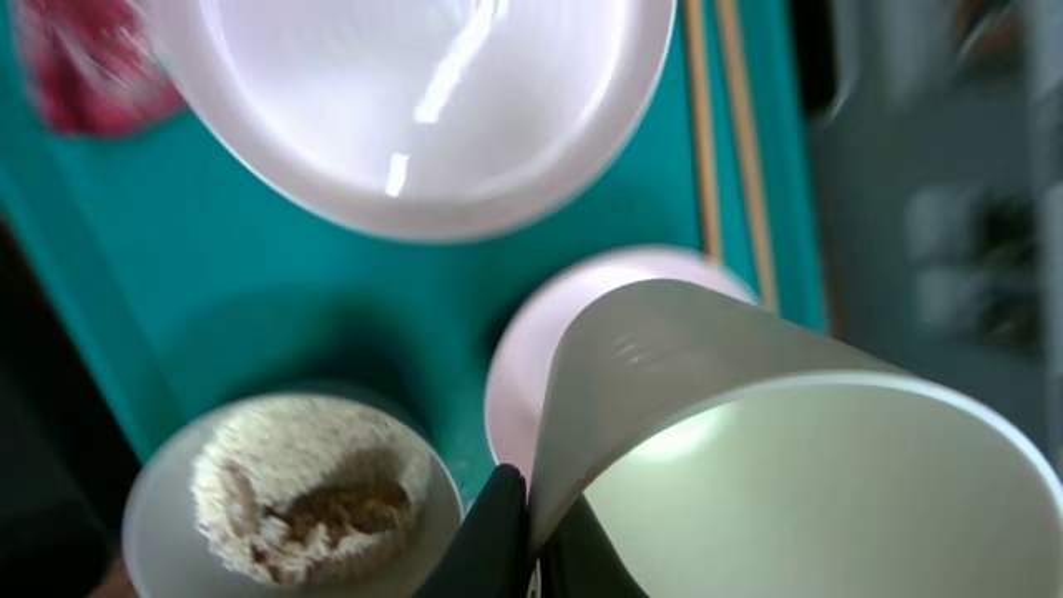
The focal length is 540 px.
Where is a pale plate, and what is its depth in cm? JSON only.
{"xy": [416, 100], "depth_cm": 21.2}
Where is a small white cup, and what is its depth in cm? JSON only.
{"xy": [781, 434], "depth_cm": 12.4}
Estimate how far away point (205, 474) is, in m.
0.215
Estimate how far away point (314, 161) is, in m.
0.208
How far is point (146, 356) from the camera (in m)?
0.217
